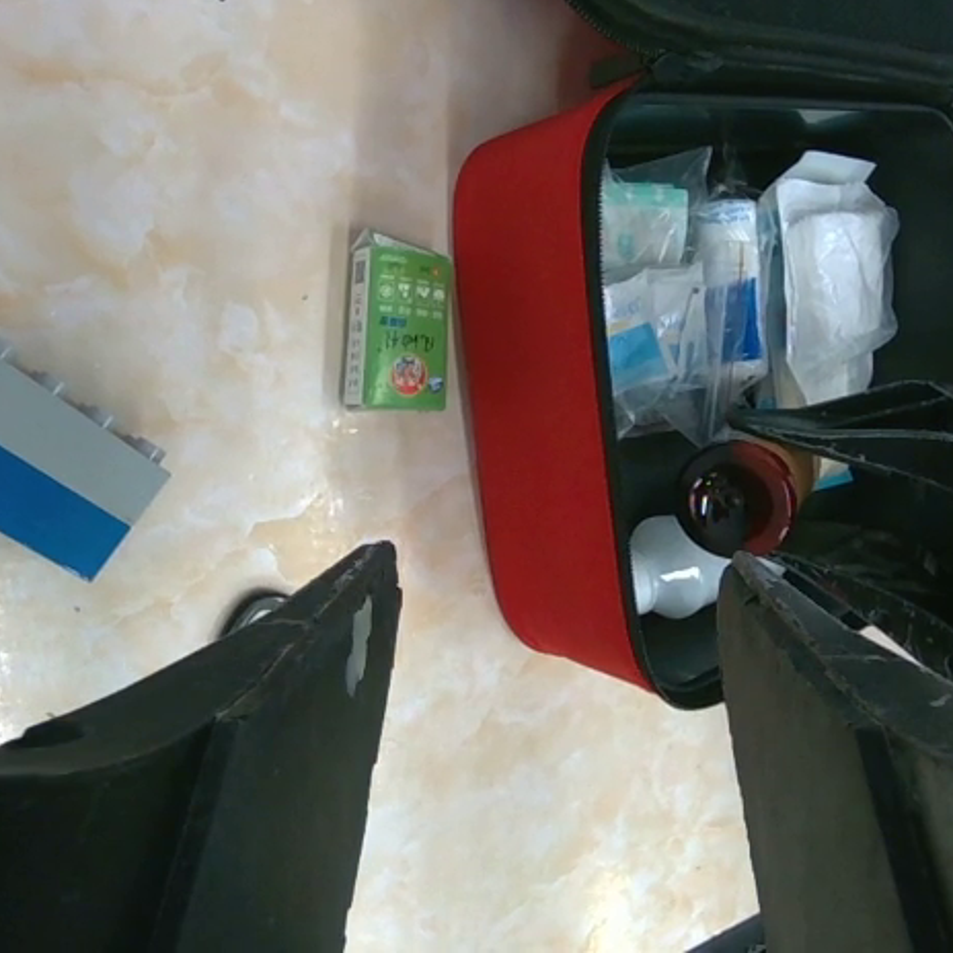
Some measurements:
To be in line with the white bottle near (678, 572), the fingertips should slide 54 millimeters right.
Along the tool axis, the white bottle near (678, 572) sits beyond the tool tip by 126 millimeters.
